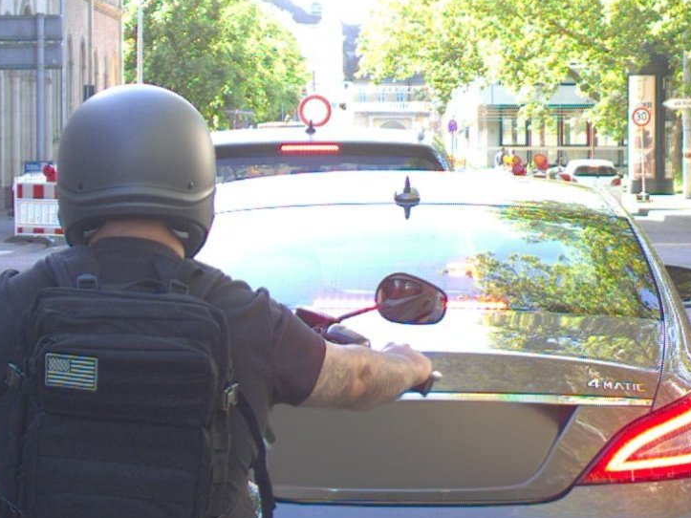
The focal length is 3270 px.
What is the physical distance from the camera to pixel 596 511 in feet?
26.0

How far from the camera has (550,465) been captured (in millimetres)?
7951

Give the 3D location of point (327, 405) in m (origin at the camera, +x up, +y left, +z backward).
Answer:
(-0.23, 0.03, -5.22)

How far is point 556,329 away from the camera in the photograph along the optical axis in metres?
8.09

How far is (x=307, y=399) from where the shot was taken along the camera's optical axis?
205 inches

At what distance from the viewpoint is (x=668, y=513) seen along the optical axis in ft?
26.3

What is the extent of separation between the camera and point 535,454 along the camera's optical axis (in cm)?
800

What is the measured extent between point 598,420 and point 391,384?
2561mm

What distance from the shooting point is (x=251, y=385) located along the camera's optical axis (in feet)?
16.4

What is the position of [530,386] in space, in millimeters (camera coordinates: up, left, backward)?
(-309, -454, -7992)

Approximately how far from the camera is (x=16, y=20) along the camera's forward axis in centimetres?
6490

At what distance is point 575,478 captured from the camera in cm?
797

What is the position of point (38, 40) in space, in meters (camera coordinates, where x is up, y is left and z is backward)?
(4.29, 6.06, -64.86)
